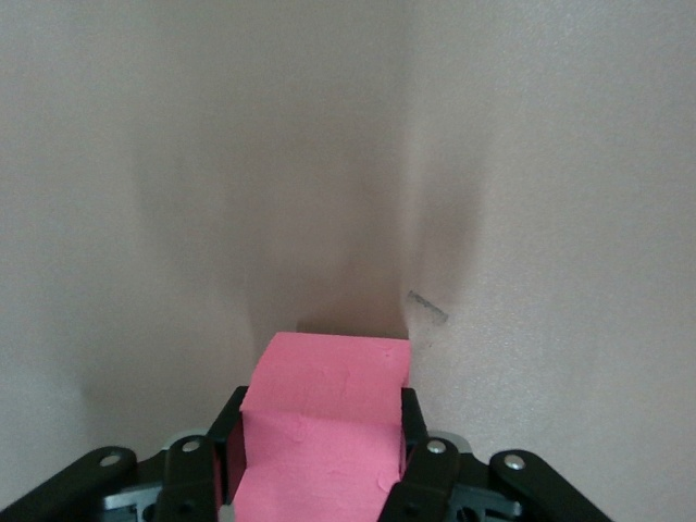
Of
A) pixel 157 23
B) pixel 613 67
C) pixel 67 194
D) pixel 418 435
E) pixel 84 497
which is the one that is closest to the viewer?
pixel 84 497

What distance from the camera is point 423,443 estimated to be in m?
0.118

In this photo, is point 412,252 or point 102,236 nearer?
point 412,252

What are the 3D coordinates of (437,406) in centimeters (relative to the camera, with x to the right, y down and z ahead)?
(3.9, 6.3, 19.0)

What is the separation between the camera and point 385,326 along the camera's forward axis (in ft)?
0.607

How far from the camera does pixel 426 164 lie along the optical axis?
167 mm

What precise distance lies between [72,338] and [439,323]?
0.184 metres

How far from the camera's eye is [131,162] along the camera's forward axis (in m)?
0.187

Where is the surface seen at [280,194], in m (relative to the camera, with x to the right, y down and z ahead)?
(-0.030, -0.030, 0.179)

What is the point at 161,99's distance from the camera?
7.01 inches

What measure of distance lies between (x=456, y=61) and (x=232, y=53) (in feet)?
0.291

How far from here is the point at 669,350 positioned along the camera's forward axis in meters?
0.168

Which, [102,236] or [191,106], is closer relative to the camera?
[191,106]

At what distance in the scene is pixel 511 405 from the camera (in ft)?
0.604

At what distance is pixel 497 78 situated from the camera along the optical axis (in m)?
0.156

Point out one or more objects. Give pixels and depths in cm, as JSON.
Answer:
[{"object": "red block", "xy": [327, 425], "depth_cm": 12.8}]

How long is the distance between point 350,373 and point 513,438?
9.1 cm

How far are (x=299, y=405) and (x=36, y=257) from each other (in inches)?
6.47
